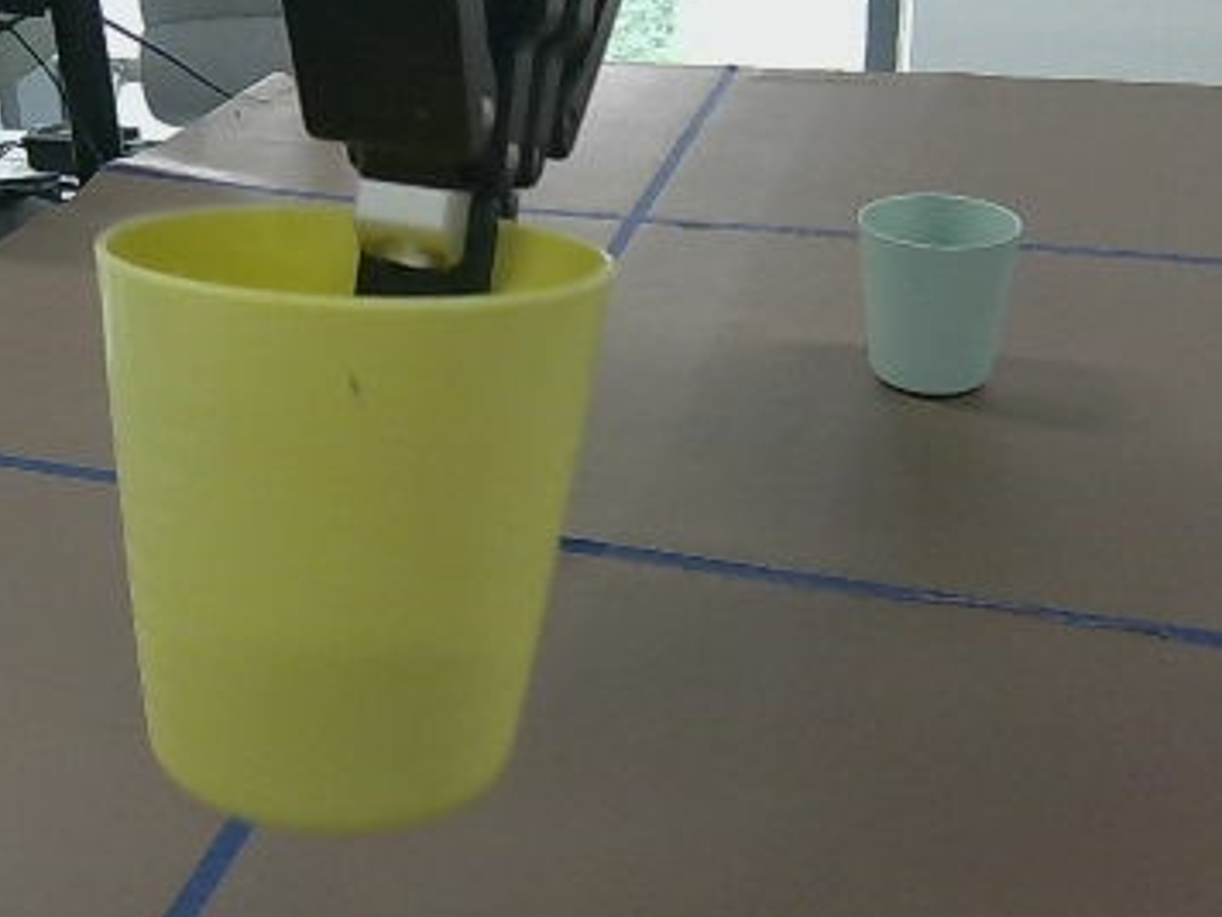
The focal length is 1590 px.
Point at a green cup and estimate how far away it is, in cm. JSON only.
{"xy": [938, 252], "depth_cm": 76.3}
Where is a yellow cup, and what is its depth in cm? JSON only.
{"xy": [344, 465], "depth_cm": 23.9}
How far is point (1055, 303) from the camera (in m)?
0.893
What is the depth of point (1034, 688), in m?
0.579
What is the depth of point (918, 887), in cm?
49.0
